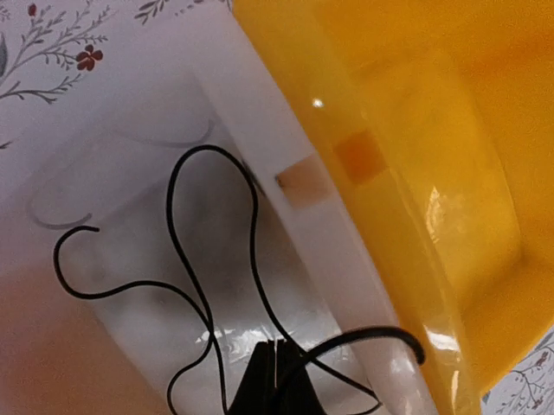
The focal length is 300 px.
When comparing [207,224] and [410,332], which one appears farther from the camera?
[207,224]

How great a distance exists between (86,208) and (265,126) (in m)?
0.111

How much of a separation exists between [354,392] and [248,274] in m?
0.089

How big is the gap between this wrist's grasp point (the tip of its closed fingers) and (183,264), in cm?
5.4

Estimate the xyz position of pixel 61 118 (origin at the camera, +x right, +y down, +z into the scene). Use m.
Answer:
(-0.101, -0.040, 0.111)

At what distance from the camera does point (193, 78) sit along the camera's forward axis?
11.5cm

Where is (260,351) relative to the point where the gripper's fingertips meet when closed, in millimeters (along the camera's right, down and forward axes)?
(-5, -6, -10)

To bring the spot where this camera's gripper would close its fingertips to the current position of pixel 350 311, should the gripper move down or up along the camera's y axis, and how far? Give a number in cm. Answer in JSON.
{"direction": "up", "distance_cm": 3.3}

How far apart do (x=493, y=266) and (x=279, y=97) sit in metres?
0.160

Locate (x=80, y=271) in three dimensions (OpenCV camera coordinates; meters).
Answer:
(-0.090, 0.032, 0.115)

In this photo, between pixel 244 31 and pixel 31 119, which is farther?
pixel 31 119

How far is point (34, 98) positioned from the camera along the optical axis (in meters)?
0.109

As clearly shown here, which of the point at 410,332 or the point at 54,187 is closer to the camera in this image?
the point at 410,332

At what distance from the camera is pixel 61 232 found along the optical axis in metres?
0.115

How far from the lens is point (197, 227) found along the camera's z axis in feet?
0.390

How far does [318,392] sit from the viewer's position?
0.130m

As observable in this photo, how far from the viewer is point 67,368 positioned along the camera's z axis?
82mm

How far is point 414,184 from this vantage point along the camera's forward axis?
0.123 metres

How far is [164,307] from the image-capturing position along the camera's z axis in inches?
4.73

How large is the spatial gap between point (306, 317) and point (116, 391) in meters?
0.093

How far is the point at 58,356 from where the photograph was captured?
0.267ft

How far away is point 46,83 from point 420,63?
18.4cm

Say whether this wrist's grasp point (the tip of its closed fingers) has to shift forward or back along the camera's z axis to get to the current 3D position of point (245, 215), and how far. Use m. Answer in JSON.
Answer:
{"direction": "forward", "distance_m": 0.026}

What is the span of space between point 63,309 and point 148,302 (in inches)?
1.58

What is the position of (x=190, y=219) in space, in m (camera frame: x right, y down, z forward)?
(-0.034, 0.007, 0.118)
